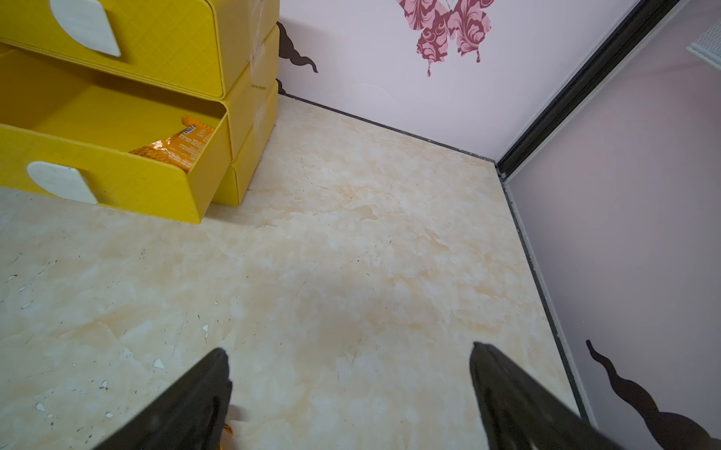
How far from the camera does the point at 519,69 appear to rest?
19.81 inches

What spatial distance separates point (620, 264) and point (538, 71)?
1.184ft

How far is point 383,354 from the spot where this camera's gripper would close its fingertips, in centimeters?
22.5

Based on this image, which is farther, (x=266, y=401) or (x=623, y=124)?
(x=623, y=124)

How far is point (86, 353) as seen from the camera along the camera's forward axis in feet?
0.74

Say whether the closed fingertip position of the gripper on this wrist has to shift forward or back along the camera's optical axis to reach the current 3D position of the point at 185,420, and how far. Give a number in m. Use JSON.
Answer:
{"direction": "back", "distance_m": 0.024}

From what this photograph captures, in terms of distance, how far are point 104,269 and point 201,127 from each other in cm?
17.4

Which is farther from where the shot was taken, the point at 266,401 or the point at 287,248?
the point at 287,248

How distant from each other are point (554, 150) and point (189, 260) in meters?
0.69

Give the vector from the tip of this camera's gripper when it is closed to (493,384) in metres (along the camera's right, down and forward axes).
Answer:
(0.047, 0.002, -0.011)

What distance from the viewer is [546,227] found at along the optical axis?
0.51m

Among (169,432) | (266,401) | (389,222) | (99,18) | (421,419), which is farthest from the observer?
(389,222)

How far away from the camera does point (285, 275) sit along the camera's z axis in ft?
1.03

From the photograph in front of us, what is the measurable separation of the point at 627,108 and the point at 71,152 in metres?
0.72

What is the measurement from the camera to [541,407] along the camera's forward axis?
6.5 cm

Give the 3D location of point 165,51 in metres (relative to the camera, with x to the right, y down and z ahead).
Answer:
(-0.150, -0.124, 0.204)

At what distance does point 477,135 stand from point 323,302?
0.53 metres

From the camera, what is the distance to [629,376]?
338 millimetres

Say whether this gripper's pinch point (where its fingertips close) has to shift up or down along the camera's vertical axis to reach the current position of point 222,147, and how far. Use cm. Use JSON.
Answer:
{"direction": "up", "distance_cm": 11.5}

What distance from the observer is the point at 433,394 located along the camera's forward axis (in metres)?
0.28

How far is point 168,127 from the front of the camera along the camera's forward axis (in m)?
0.29

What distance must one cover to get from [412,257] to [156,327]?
31.8 centimetres

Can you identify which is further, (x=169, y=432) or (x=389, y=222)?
(x=389, y=222)

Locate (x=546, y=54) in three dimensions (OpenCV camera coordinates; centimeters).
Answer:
(37.3, -28.9, 48.2)

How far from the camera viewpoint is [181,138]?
265 mm

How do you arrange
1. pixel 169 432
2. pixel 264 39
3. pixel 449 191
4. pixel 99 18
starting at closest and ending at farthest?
1. pixel 169 432
2. pixel 99 18
3. pixel 264 39
4. pixel 449 191

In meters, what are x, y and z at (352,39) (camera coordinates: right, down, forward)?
(0.002, -0.326, 0.498)
